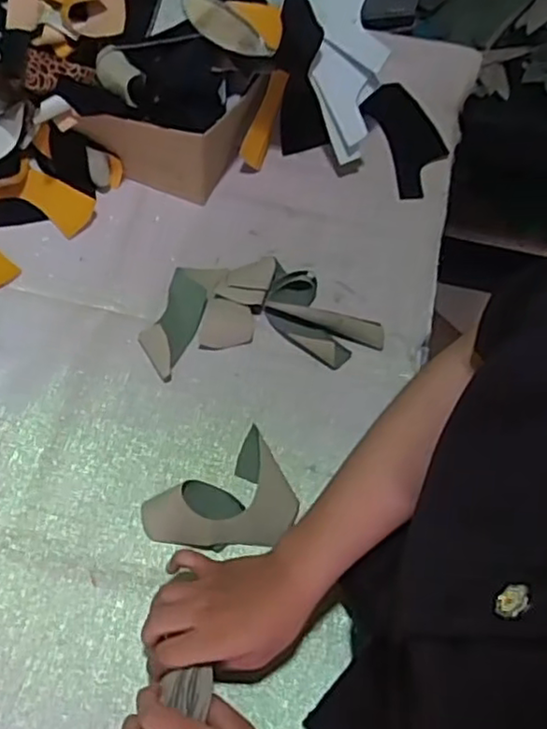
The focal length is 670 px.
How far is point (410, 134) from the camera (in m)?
0.798
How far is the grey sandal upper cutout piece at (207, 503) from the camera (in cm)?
58.6
